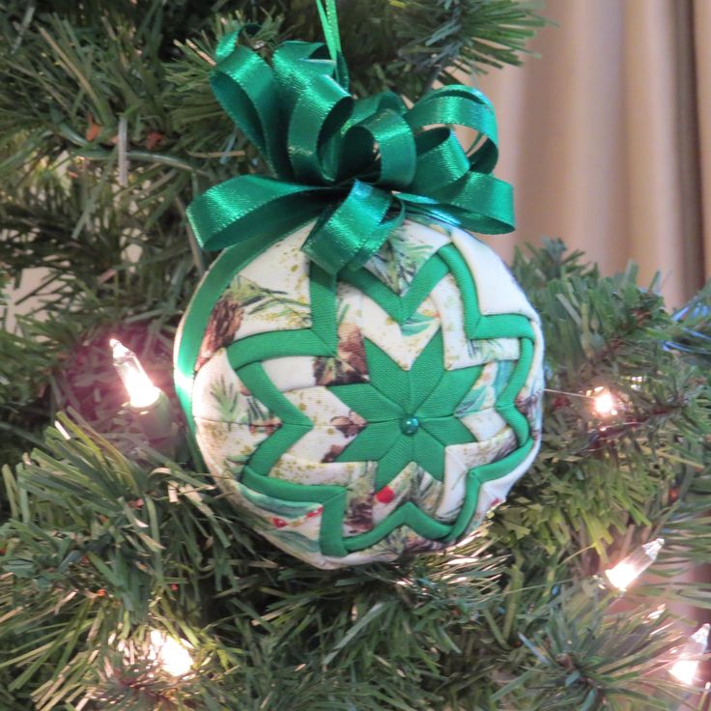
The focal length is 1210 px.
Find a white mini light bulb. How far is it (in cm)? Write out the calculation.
Position in the image: (133, 376)
Edge pixels: (112, 338), (150, 406)
Apparent size = √((150 − 112)² + (406 − 338)²) = 78 px
Actual size ≈ 1.8 cm
Distance from the camera = focal length × actual size / apparent size = 1210 × 1.8 / 78 = 27.9 cm
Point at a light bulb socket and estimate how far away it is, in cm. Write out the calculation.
Position in the image: (156, 421)
Edge pixels: (149, 405), (164, 448)
Apparent size = √((164 − 149)² + (448 − 405)²) = 46 px
Actual size ≈ 1.1 cm
Distance from the camera = focal length × actual size / apparent size = 1210 × 1.1 / 46 = 28.9 cm
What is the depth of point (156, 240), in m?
0.339
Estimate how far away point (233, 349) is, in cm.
26.5
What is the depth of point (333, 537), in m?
0.270
